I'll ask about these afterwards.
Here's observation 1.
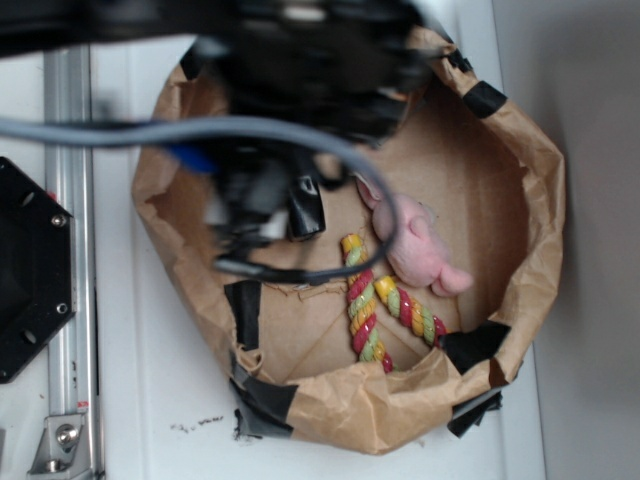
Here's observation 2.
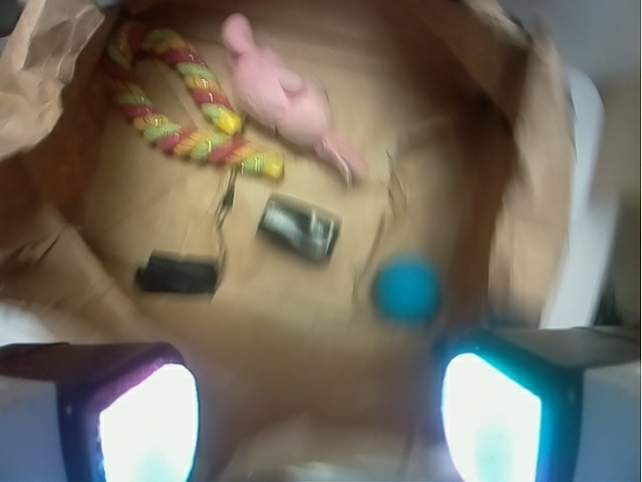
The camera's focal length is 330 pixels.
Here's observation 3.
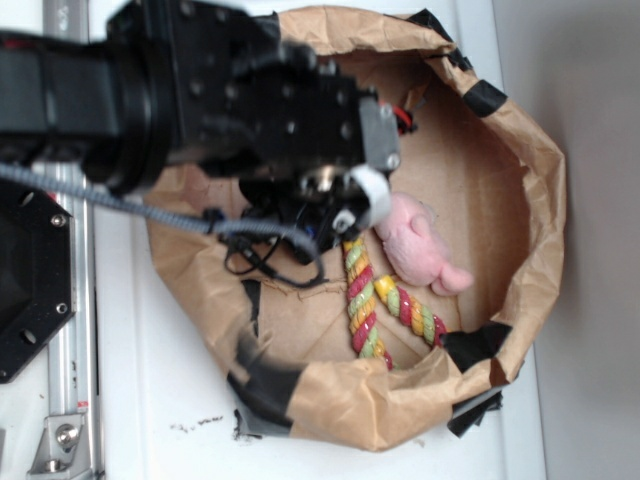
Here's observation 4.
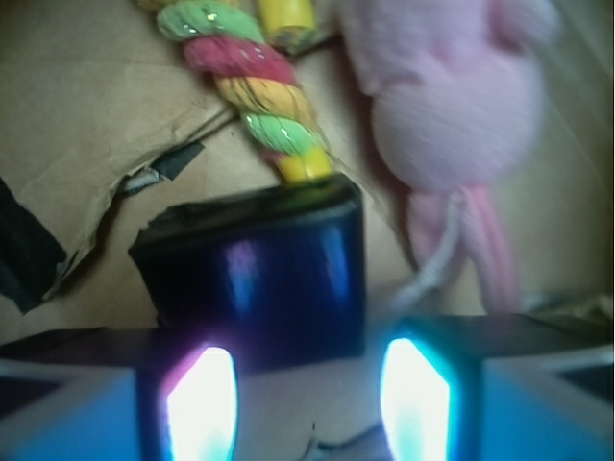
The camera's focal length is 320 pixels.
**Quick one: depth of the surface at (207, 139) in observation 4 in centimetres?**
~8.8 centimeters

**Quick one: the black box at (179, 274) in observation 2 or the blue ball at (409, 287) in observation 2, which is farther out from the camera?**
the black box

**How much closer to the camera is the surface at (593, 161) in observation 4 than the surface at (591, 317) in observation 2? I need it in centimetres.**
13.6 centimeters

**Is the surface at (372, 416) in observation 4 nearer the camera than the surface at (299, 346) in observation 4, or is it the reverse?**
the surface at (299, 346) in observation 4

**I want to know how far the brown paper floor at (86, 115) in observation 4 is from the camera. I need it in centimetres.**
~8.5 centimeters

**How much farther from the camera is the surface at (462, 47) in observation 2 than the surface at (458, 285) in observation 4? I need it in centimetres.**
7.2 centimeters

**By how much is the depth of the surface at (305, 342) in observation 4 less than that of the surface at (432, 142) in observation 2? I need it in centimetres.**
14.8 centimeters

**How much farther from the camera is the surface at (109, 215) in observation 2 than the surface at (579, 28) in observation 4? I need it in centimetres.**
12.8 centimeters

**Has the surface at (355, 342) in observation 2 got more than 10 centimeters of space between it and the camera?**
yes

